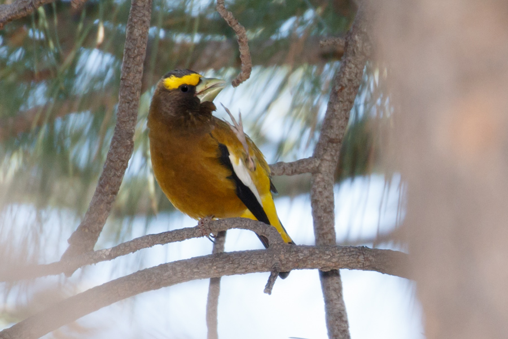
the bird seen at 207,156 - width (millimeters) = 66
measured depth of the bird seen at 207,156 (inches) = 21.3
